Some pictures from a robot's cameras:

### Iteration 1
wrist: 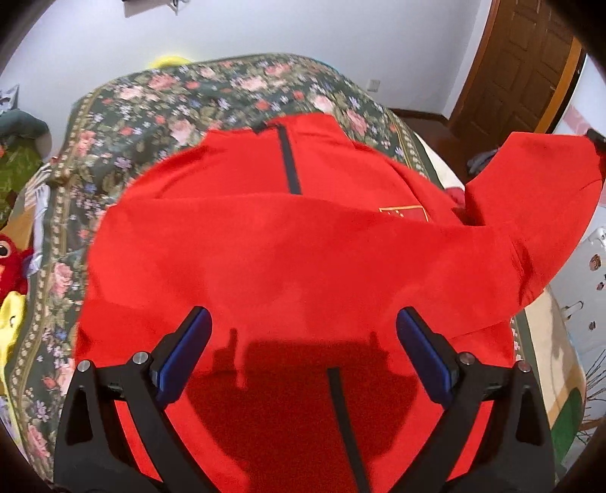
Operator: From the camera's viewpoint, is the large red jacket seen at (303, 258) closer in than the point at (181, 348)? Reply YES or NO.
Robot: NO
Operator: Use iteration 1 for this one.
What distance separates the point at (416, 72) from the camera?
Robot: 1.201 m
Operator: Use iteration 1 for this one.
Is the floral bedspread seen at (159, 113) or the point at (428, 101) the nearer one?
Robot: the floral bedspread seen at (159, 113)

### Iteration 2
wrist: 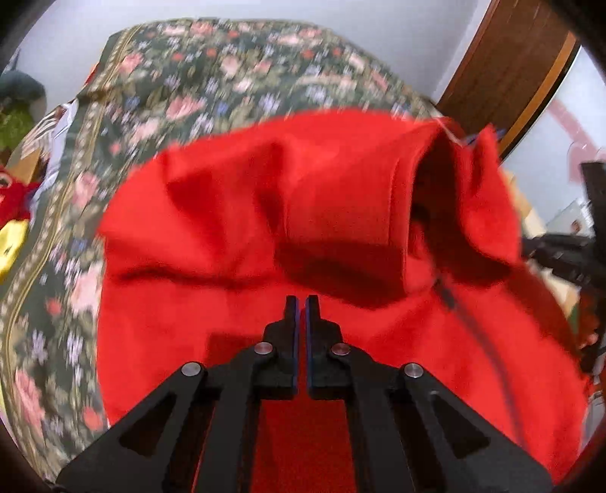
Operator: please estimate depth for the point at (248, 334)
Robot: 0.141 m
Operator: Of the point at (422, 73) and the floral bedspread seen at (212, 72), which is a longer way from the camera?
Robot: the point at (422, 73)
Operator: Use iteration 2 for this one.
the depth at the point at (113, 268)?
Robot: 0.146 m
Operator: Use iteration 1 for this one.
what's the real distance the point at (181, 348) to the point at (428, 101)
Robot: 2.140 m
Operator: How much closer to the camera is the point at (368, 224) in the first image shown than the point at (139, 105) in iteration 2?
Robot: 0.037 m
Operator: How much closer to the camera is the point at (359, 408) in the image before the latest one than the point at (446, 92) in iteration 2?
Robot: 1.329 m
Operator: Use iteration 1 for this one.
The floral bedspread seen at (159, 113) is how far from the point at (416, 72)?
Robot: 1.735 m
